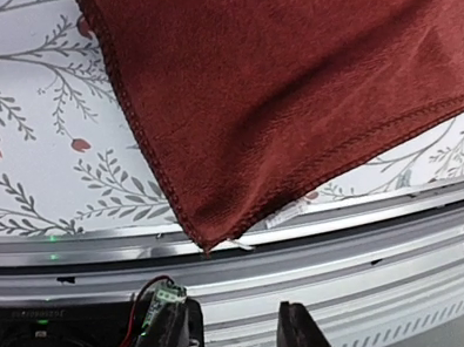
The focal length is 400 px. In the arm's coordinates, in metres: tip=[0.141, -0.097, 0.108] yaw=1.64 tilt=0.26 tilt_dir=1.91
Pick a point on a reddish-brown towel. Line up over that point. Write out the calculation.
Reddish-brown towel: at (296, 33)
Going straight down, the gripper lands at: (179, 152)
Error right in the image ≈ 0.058 m
Error up in the image ≈ 0.052 m
Image right, in the arm's axes = (cos(yaw), sin(yaw)) = (cos(1.64), sin(1.64)) = (-0.069, 0.998)
Image up, in the arm's axes = (-sin(yaw), cos(yaw)) = (-0.998, -0.069)
Move = error right × image right + error up × image up = 0.058 × (-0.069, 0.998) + 0.052 × (-0.998, -0.069) = (-0.056, 0.054) m
New position = tip + move = (0.141, -0.097) + (-0.056, 0.054) = (0.085, -0.043) m
Length of the move = √((-0.056)² + 0.054²) = 0.078 m
Lined up before moving (within 0.02 m)? 0.078 ≥ 0.02, so no
